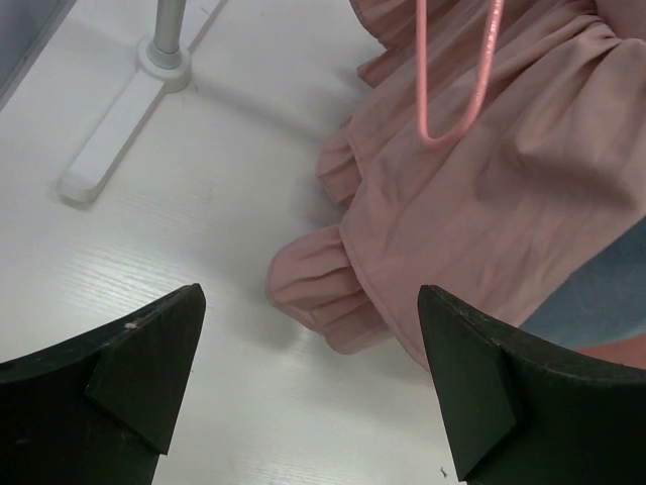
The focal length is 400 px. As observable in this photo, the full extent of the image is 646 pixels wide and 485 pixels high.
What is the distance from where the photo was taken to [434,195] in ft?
0.862

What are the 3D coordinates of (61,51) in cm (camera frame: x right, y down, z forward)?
(-27.5, -20.5, 40.6)

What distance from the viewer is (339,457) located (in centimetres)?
41.5

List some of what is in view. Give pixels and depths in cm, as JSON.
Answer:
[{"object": "skirt", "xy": [483, 203], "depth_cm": 24.2}]

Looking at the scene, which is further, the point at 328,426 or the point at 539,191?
the point at 328,426

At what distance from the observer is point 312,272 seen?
1.016ft

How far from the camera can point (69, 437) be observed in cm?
7.2

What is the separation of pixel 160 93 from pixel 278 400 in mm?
352

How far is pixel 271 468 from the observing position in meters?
0.387

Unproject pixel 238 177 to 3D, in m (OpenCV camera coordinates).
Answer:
(-0.098, -0.080, 0.446)

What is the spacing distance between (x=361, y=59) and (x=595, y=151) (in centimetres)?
43.5

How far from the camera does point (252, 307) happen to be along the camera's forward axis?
418mm

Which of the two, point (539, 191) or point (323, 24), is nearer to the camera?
point (539, 191)

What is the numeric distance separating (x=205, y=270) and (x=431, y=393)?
30.1 centimetres

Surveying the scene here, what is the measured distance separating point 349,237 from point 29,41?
0.389 m

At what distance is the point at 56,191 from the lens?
37.4cm

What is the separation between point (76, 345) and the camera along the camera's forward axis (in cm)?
8.8

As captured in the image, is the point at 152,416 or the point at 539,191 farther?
the point at 539,191
